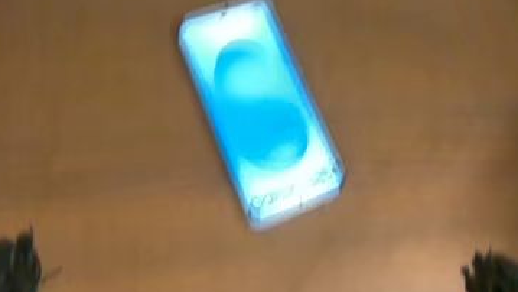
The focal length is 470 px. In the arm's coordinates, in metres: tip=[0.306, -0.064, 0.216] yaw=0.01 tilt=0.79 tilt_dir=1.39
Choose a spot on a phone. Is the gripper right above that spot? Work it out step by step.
Phone: at (282, 161)
Going straight down, the gripper lands at: (194, 266)
Offset right in the image ~ 0.058 m
Offset up in the image ~ 0.071 m
Image right, in the arm's axes = (cos(yaw), sin(yaw)) = (cos(0.01), sin(0.01)) = (1.000, 0.010)
Image up, in the arm's axes = (-sin(yaw), cos(yaw)) = (-0.010, 1.000)
Move = offset right * image right + offset up * image up = 0.058 * (1.000, 0.010) + 0.071 * (-0.010, 1.000) = (0.057, 0.072) m
New position = tip + move = (0.306, -0.064) + (0.057, 0.072) = (0.363, 0.008) m
Length of the move = sqrt(0.057**2 + 0.072**2) = 0.092 m
Lined up (within 0.02 m)? 0.092 >= 0.02, so no
